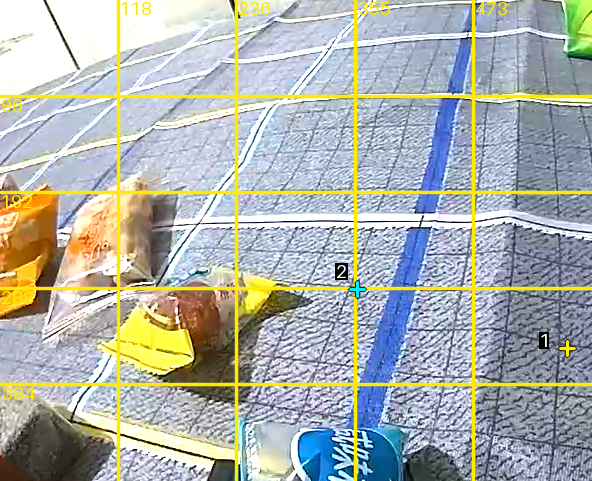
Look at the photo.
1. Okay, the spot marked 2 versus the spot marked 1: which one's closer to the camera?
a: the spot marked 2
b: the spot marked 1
b
